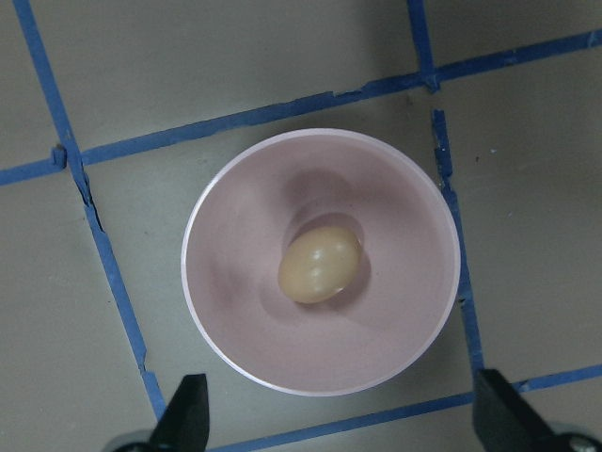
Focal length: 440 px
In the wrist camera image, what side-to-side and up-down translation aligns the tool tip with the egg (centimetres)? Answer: left by 0 cm / up by 3 cm
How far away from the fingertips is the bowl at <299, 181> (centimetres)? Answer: roughly 13 cm
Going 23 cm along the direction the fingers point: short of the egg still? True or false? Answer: false
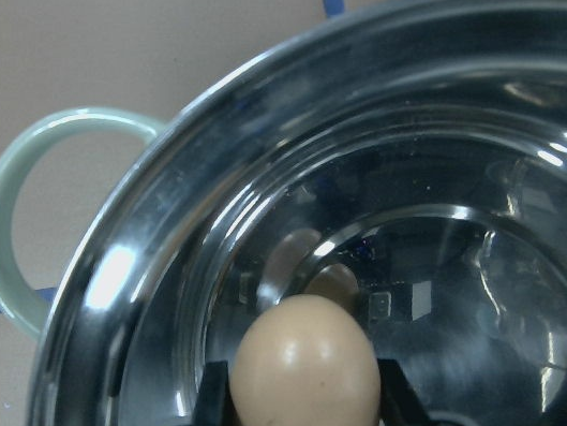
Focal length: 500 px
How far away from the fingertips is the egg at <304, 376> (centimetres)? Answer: roughly 3 cm
